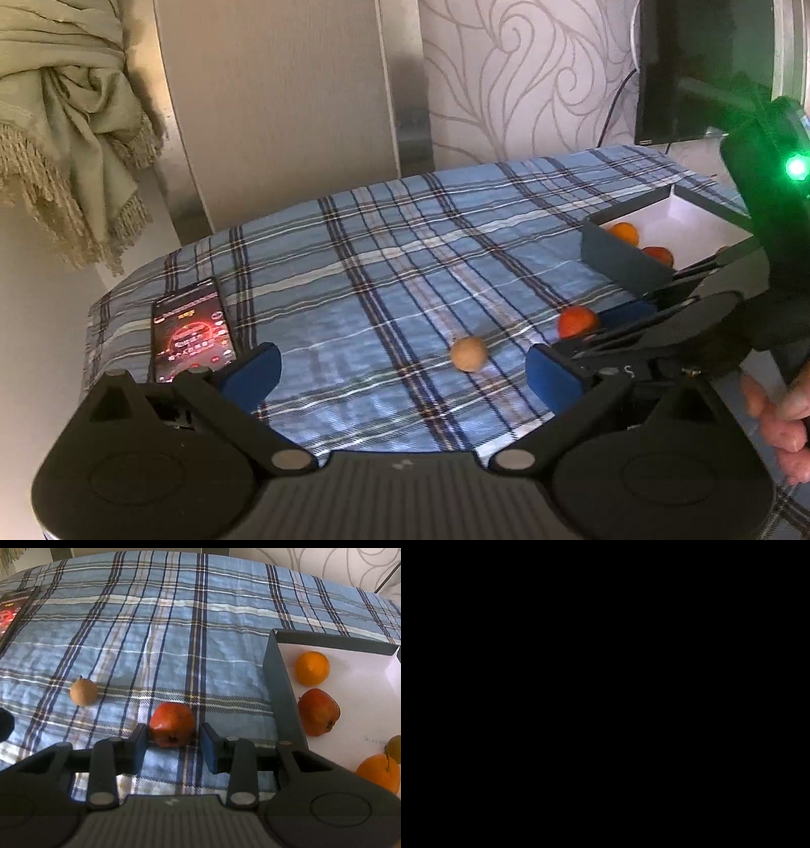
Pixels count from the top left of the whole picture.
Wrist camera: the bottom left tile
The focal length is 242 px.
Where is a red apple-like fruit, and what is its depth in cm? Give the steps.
Pixel: (172, 724)
Opposite edges: (172, 701), (172, 747)
Apparent size = 747 - 701 = 46 px
Real size ≈ 3.1 cm
Distance = focal length · real size / apparent size = 242 · 3.1 / 46 = 16.3 cm
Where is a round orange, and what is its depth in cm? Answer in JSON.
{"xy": [312, 667], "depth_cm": 18.4}
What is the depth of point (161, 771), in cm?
15.4
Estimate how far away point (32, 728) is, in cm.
17.5
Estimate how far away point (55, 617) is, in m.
0.285
